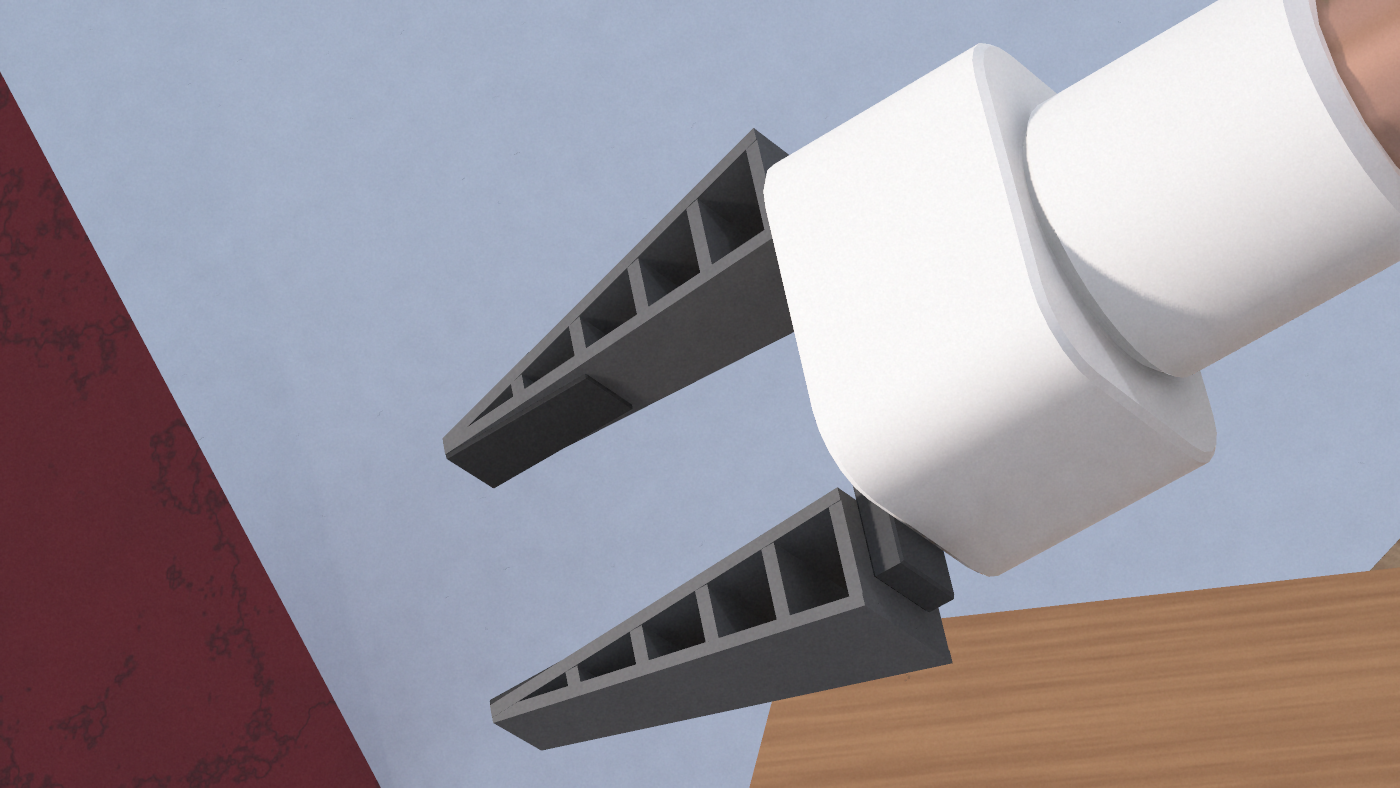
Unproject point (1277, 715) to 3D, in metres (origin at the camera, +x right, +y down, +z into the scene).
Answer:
(0.140, 0.078, 1.214)

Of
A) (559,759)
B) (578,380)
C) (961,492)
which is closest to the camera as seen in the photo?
(961,492)

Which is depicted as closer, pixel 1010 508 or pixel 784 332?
pixel 1010 508

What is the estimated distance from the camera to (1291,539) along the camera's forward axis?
2642 mm

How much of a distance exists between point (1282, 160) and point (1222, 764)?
0.435 m

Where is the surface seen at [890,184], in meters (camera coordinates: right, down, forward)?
(0.031, -0.034, 0.826)

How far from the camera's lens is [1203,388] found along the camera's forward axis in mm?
842

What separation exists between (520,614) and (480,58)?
1.852 feet

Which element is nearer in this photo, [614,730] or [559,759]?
[614,730]

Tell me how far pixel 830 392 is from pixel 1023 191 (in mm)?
45

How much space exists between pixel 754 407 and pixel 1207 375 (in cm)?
27.5

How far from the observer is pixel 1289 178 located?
79.3cm

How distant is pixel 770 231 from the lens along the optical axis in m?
0.860

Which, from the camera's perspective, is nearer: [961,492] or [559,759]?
[961,492]

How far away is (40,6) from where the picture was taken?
3.502 m

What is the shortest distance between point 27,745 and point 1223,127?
5.812 ft

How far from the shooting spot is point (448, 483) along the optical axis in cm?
292.7

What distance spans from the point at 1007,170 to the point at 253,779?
183.7 centimetres

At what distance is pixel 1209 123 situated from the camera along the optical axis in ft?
2.615

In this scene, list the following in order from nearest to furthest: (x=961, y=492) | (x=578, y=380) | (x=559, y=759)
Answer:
(x=961, y=492)
(x=578, y=380)
(x=559, y=759)

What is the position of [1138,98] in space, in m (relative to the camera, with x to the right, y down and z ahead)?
(0.070, -0.047, 0.806)

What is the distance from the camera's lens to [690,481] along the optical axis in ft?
9.354

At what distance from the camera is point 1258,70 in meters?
0.794
